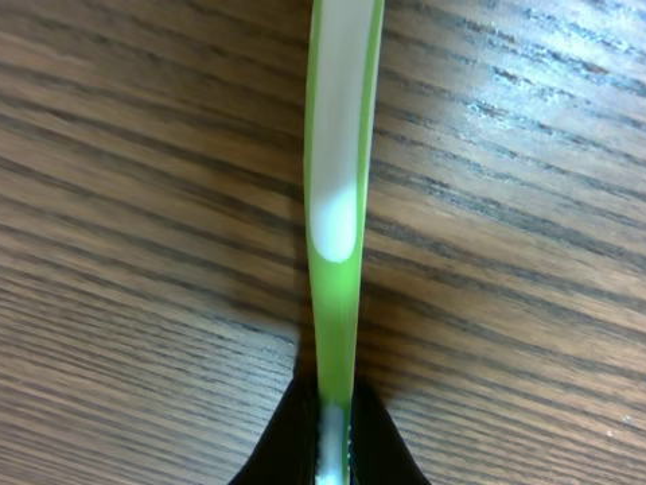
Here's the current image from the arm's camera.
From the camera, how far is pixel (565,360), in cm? I'd say 8.9 cm.
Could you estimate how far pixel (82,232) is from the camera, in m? Looks like 0.091 m.
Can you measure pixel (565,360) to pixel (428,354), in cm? Somewhere around 2.8 cm.
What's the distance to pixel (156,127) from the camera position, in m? About 0.079 m.
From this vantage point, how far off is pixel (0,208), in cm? That's 9.1 cm.
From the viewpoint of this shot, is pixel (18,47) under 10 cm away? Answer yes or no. yes
